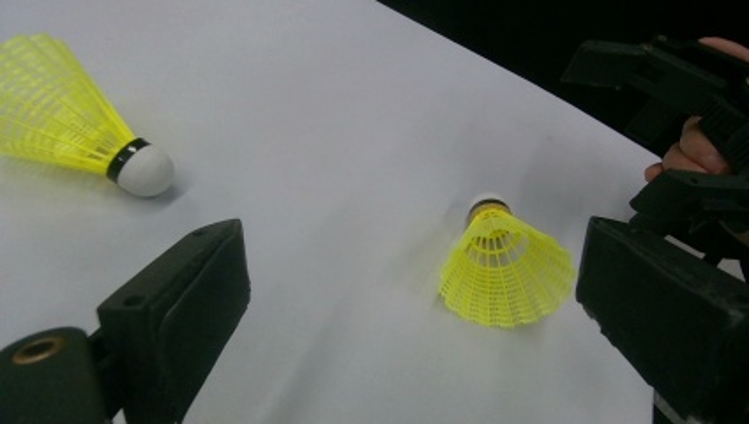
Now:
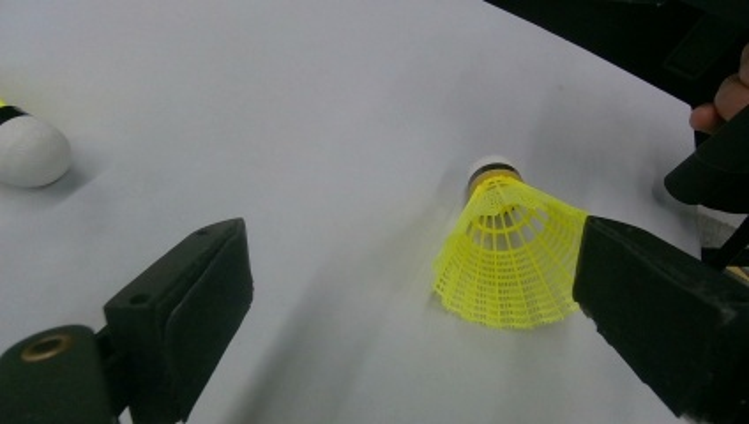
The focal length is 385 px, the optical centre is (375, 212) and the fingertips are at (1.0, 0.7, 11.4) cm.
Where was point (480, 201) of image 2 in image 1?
[477, 227]
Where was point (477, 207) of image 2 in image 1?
[475, 231]
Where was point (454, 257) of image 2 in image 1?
[456, 269]
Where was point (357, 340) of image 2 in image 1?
[378, 333]
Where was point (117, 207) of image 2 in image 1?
[204, 215]
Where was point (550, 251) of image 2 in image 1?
[530, 269]
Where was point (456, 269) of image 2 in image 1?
[457, 278]
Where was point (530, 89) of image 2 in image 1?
[524, 139]
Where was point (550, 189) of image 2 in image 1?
[533, 223]
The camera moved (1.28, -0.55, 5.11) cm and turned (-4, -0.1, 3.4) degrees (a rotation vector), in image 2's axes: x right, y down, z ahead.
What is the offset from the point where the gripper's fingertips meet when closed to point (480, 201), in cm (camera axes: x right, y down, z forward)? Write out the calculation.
In image 1: (477, 227)
Lens distortion: small
Without the rotation = (477, 227) rotated by (4, 0.1, -3.4) degrees = (478, 194)
Parallax in y = 194 - 201 = -7 px, too small to triangulate
Estimated depth ~ 15.1 cm
Right of the camera = (x - centre x) * depth / focal length = (480 - 375) * 15.1 / 385 = 4.1 cm
Down from the camera = (y - centre y) * depth / focal length = (201 - 212) * 15.1 / 385 = -0.4 cm
Offset = (right, down, depth) - fingertips = (4.1, -0.4, 15.1) - (1.0, 0.7, 11.4) = (3.1, -1.1, 3.7) cm
Is that point where the fingertips would close? no
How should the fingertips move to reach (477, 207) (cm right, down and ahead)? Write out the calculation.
In image 1: (475, 231)
Lens distortion: small
Without the rotation = (475, 231) rotated by (4, 0.1, -3.4) degrees = (476, 198)
Parallax in y = 198 - 207 = -9 px, too small to triangulate
Estimated depth ~ 14.9 cm
Right of the camera = (x - centre x) * depth / focal length = (477 - 375) * 14.9 / 385 = 3.9 cm
Down from the camera = (y - centre y) * depth / focal length = (207 - 212) * 14.9 / 385 = -0.2 cm
Offset = (right, down, depth) - fingertips = (3.9, -0.2, 14.9) - (1.0, 0.7, 11.4) = (2.9, -0.9, 3.5) cm
Is that point where the fingertips would close? no
